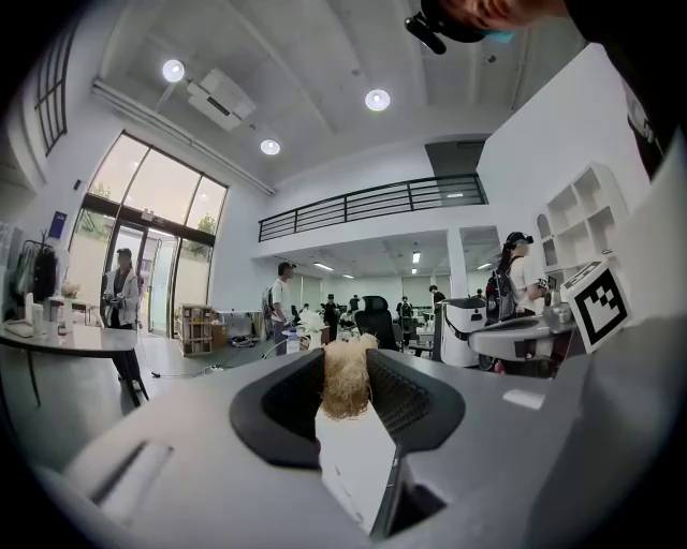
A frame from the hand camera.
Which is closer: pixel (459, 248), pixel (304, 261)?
Pixel (459, 248).
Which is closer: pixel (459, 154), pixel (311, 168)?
Pixel (459, 154).
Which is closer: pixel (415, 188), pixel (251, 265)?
Pixel (415, 188).
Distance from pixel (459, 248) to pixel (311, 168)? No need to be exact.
4.5 meters.
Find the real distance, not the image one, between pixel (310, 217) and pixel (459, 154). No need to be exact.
4.4 meters.
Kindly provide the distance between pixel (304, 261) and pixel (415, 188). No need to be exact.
4.1 meters.
